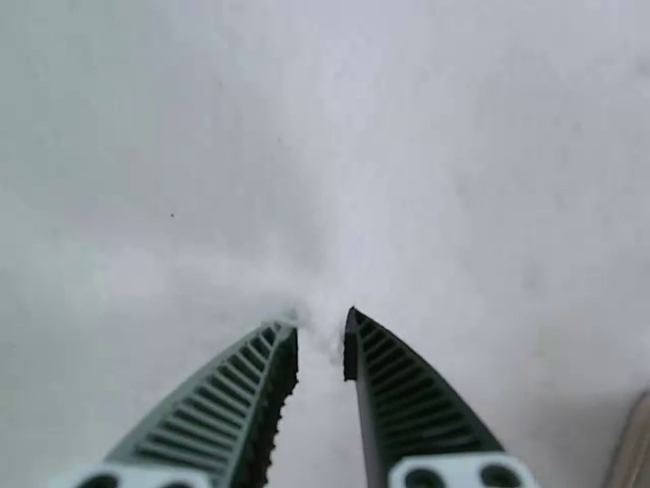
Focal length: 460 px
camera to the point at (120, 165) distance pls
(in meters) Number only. 0.149
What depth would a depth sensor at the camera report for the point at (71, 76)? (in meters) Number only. 0.141
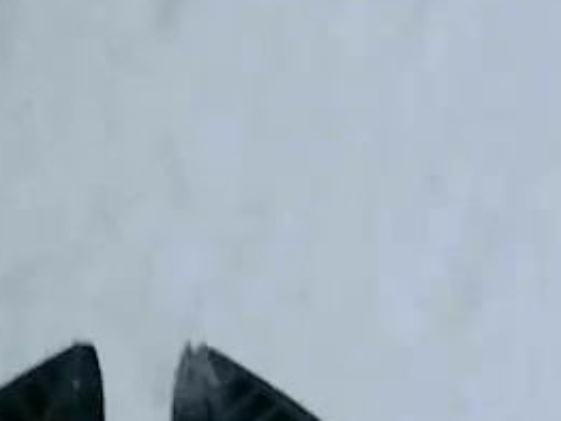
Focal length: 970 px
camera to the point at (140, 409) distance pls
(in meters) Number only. 0.201
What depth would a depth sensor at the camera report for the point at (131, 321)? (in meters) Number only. 0.200
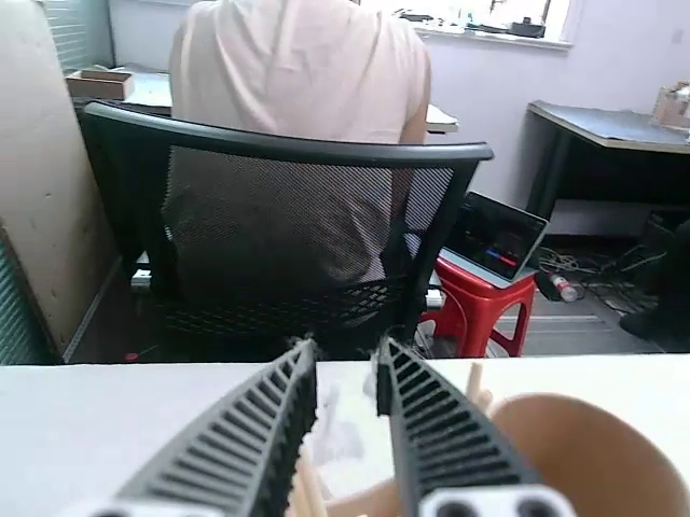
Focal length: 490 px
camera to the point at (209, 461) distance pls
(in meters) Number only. 0.084
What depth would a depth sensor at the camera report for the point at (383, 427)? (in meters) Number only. 0.408
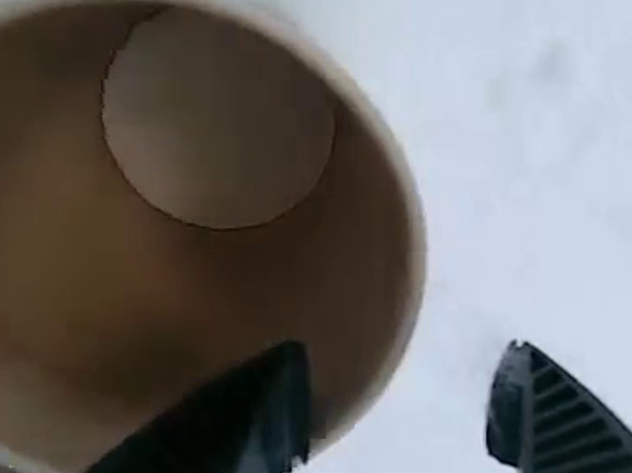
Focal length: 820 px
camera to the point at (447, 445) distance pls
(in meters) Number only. 0.253
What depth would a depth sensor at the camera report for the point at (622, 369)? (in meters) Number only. 0.240
